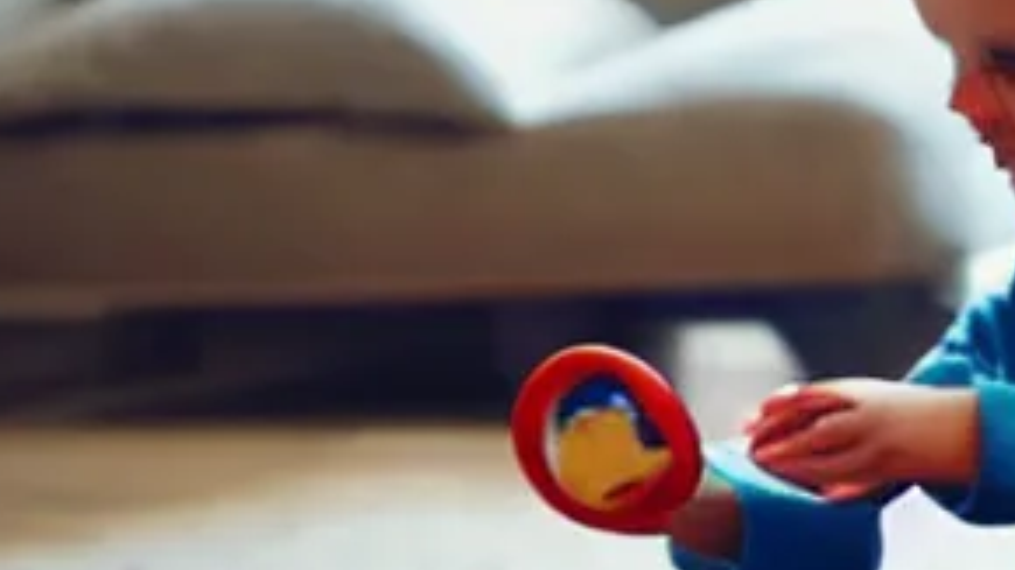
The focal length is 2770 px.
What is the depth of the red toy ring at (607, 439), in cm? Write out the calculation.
Edges: (510, 436), (700, 436)
Physical size ≈ 6.4 cm
Size in pixels = 700 - 510 = 190 px
Depth = focal length × physical size / size in pixels = 2770 × 6.4 / 190 = 93.3 cm
